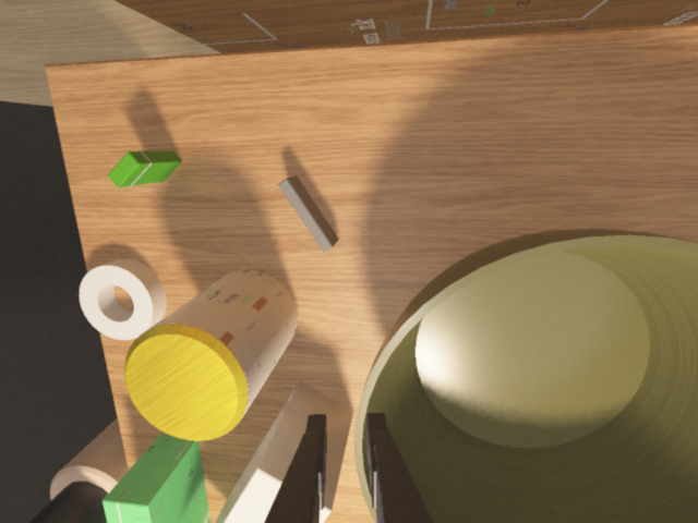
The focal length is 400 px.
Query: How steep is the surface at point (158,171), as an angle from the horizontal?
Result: 90°.
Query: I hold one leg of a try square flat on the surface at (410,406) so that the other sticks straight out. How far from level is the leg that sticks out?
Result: 21°.
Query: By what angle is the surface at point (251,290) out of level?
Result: 90°.
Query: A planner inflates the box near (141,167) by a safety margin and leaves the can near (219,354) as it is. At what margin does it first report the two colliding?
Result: 3.3 inches.
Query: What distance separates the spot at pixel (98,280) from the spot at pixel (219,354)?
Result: 6.7 inches.
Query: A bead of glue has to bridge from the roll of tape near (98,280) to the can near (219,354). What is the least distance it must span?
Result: 1.6 inches.
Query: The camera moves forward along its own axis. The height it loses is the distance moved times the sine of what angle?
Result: 72°.
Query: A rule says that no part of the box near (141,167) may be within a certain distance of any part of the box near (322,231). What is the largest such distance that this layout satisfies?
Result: 3.2 inches.
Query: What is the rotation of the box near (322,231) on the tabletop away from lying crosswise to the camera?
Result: 56°.
